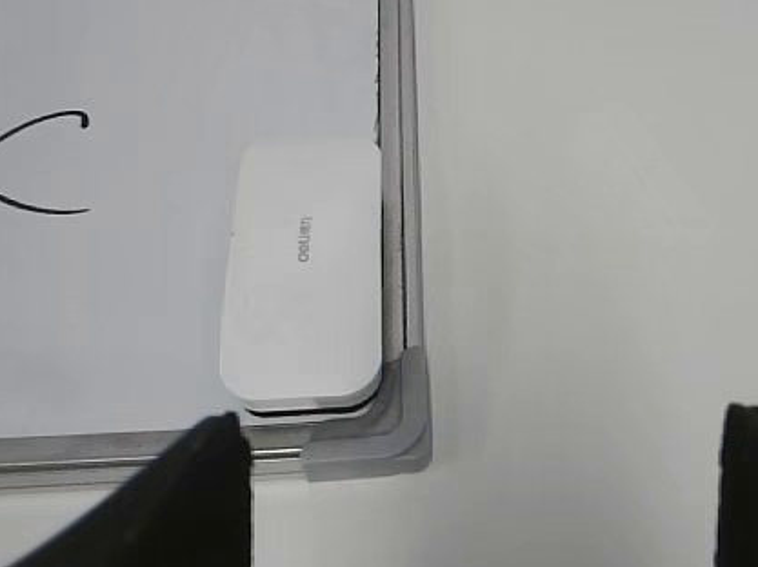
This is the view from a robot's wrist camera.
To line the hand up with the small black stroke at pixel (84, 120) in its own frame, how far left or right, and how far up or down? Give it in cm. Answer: Left: 18.7 centimetres, down: 3.6 centimetres.
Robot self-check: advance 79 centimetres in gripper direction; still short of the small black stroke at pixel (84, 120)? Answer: No.
